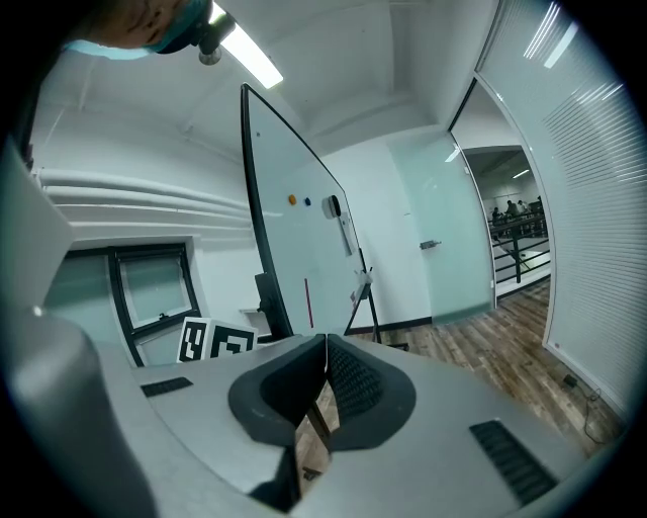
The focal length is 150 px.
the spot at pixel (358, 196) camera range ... 1.81 m
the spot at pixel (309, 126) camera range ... 2.01 m
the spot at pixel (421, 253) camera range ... 1.61 m
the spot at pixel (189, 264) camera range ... 1.55 m
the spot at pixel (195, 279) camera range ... 1.53 m
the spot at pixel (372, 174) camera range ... 1.72 m
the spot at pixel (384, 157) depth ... 1.63 m
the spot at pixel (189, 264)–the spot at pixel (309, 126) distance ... 2.70 m
